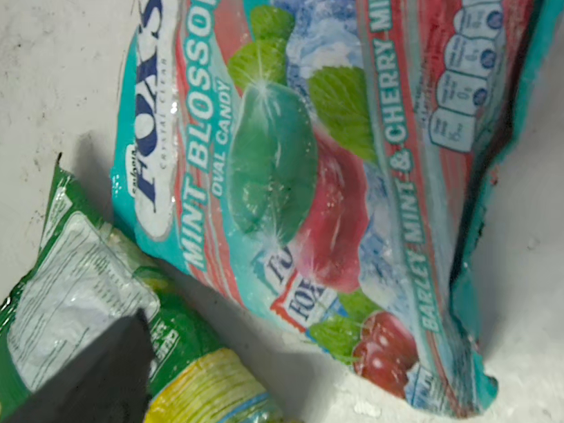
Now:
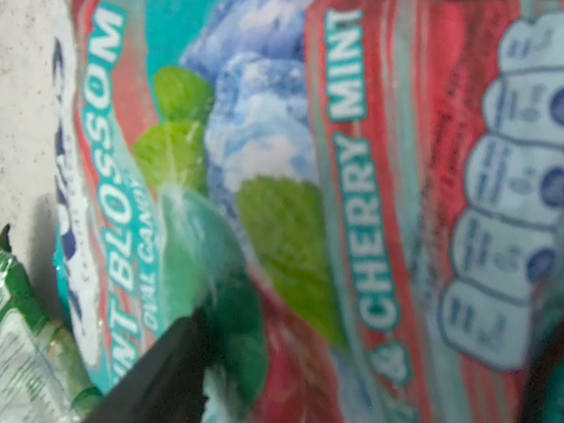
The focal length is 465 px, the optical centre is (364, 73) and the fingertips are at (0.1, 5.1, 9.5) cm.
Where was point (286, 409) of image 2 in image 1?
[327, 219]
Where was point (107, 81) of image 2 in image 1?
[209, 17]
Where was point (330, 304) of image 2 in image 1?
[367, 134]
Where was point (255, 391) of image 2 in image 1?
[303, 216]
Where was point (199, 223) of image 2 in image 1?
[277, 103]
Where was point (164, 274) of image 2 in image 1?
[233, 151]
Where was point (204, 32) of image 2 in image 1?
out of view
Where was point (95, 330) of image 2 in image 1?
[167, 205]
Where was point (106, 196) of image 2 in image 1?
[194, 100]
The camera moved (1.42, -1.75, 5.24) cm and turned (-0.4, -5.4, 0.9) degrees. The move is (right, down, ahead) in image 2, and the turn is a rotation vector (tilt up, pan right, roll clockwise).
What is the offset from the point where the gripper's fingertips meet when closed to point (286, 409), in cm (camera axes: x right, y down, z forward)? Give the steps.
Same point in image 1: (327, 219)
Lens distortion: small
Corrected for the turn = (327, 219) rotated by (0.4, 5.4, -0.9) degrees = (373, 215)
Disparity in y = 215 - 409 = -194 px
Pixels from centre = 215 - 73 = 142 px
Depth = (focal length · move down - pixels from centre · move ahead) / disparity = (465 · (-1.75) - 142 · 5.24) / (-194) = (-813.75 - 744.08) / (-194) = -1557.83 / (-194) = 8.0 cm
Right of the camera ≈ -1.4 cm
Down from the camera ≈ 5.4 cm
From the fingertips = (right, down, depth) - fingertips = (-1.4, 5.4, 8.0) - (0.1, 5.1, 9.5) = (-1.5, 0.3, -1.5) cm
Would closing now pinch that exact spot? yes
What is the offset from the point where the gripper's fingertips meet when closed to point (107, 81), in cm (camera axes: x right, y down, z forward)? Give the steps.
Same point in image 1: (209, 17)
Lens distortion: small
Corrected for the turn = (209, 17) rotated by (0.4, 5.4, -0.9) degrees = (255, 17)
Disparity in x = 255 - 107 = 148 px
Pixels from centre = 255 - 364 = -109 px
Depth = (focal length · move right - pixels from centre · move ahead) / disparity = (465 · 1.42 - (-109) · 5.24) / 148 = (660.3 - (-571.16)) / 148 = 1231.46 / 148 = 8.3 cm
Right of the camera = (x - centre x) · depth / focal length = (107 - 364) · 8.3 / 465 = -4.6 cm
Down from the camera = (y - centre y) · depth / focal length = (81 - 73) · 8.3 / 465 = 0.1 cm
From the fingertips = (right, down, depth) - fingertips = (-4.6, 0.1, 8.3) - (0.1, 5.1, 9.5) = (-4.7, -5.0, -1.2) cm
Would closing now pinch that exact spot? no
